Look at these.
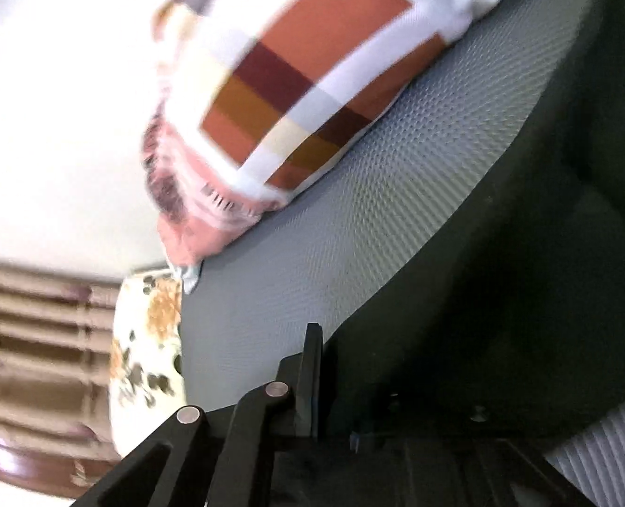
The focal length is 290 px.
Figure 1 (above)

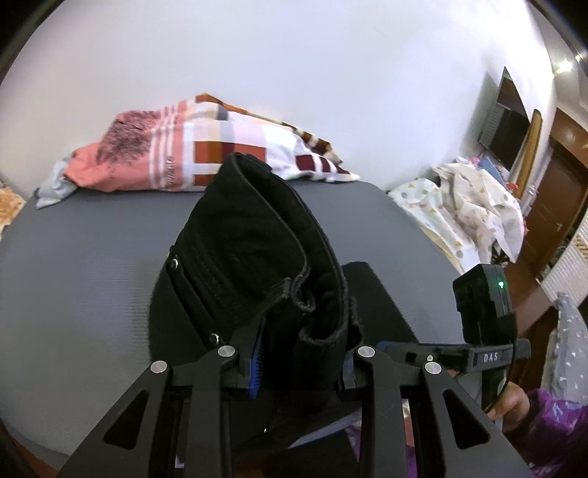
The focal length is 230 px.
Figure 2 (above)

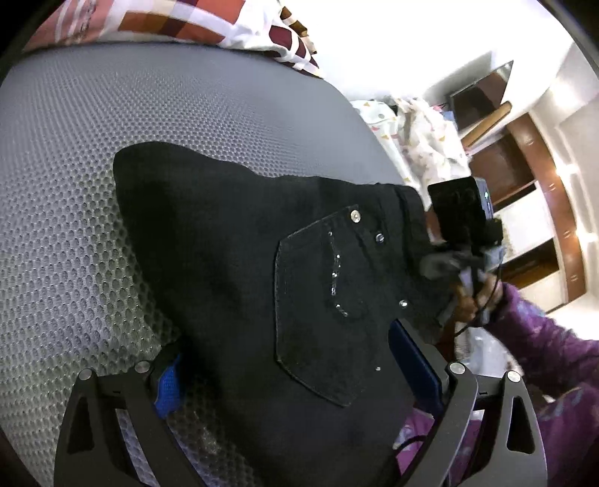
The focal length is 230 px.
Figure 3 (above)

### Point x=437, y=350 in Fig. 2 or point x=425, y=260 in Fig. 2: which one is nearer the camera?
point x=437, y=350 in Fig. 2

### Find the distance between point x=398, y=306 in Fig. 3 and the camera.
roughly 19.5 cm

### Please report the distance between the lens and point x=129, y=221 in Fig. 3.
roughly 8.9 cm

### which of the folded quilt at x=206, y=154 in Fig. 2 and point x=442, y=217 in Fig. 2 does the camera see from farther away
point x=442, y=217 in Fig. 2

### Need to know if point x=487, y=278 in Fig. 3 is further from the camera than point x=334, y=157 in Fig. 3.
nope

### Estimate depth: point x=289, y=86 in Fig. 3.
roughly 32.7 cm

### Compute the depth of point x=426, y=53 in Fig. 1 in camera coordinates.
roughly 14.4 cm

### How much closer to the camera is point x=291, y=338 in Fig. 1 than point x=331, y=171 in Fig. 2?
35.2 cm

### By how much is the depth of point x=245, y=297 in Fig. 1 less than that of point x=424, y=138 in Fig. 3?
39.3 cm

